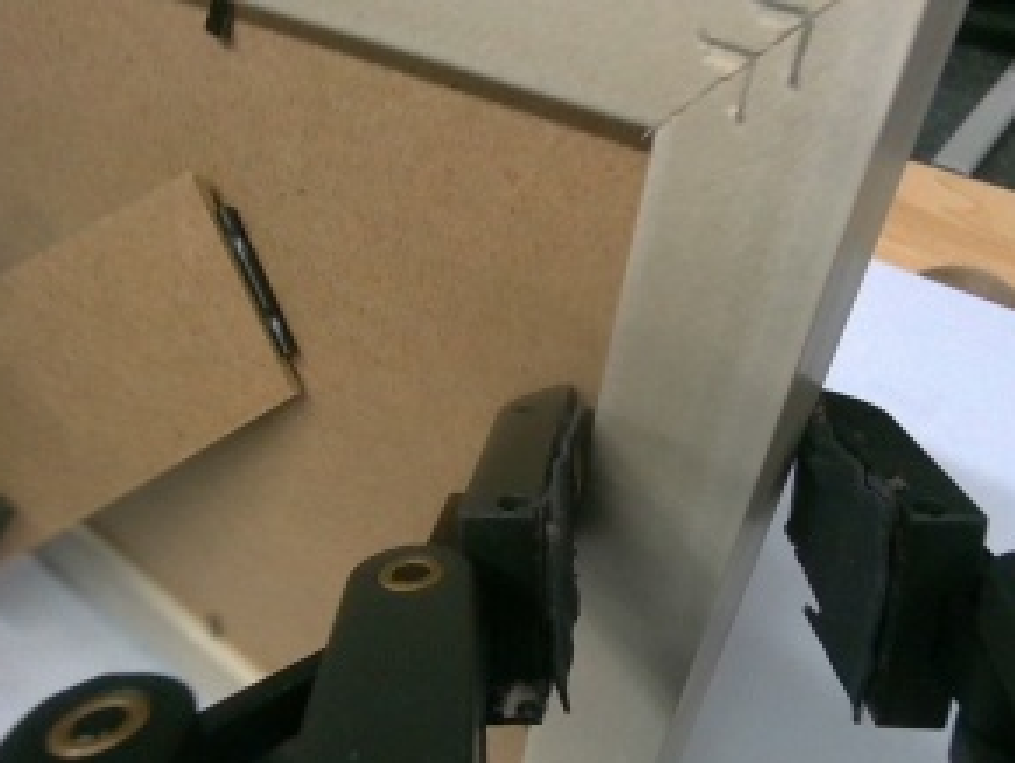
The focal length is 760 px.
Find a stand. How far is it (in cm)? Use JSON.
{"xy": [61, 404], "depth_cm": 16.5}
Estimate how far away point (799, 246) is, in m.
0.076
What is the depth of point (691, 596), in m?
0.094
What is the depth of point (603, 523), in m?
0.098
